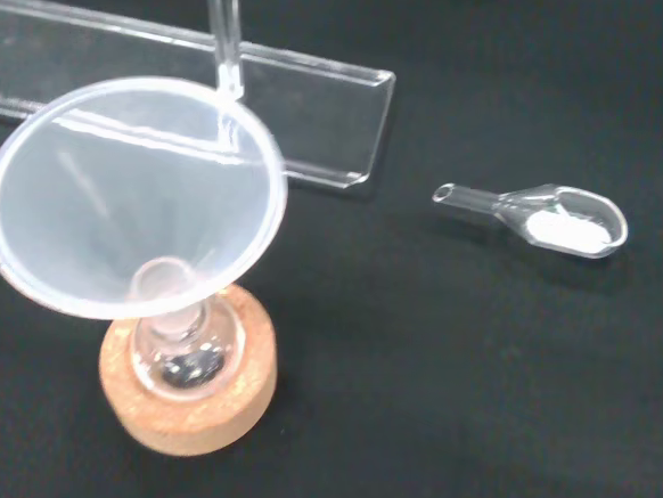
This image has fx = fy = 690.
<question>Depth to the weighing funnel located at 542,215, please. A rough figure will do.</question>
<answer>40 centimeters</answer>
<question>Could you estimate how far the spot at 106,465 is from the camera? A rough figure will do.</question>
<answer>32 centimeters</answer>
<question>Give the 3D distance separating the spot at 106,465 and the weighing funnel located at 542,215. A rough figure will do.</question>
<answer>27 centimeters</answer>
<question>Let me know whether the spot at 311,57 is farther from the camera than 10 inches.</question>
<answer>Yes</answer>
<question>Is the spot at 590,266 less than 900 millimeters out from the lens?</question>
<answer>Yes</answer>
